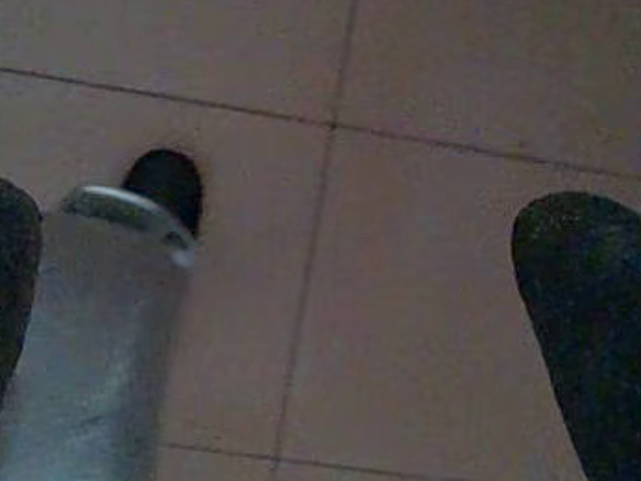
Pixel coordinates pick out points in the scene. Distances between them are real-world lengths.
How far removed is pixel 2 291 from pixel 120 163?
54.3 centimetres

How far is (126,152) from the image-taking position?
1.976ft

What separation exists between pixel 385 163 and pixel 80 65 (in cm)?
27.1

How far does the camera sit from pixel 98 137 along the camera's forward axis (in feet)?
1.954

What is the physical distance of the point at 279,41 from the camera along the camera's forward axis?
0.615m

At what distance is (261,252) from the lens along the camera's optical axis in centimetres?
63.9

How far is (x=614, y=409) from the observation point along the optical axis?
0.082m

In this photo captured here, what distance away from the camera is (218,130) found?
616mm

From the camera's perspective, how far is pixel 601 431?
85mm

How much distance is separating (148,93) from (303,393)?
0.961 ft

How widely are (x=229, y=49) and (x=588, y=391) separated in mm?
560

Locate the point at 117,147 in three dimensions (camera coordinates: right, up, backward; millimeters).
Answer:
(-170, 78, -600)

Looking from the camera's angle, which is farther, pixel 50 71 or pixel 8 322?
pixel 50 71

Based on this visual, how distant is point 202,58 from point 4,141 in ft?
0.584

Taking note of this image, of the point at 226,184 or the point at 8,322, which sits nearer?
the point at 8,322

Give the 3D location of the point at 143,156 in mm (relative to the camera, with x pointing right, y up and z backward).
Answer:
(-148, 70, -602)

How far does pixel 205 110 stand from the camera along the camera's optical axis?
0.611m

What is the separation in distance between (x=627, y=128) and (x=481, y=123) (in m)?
0.133

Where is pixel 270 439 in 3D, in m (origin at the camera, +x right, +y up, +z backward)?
(-0.046, -0.174, -0.670)

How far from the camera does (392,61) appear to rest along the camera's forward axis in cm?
63.5
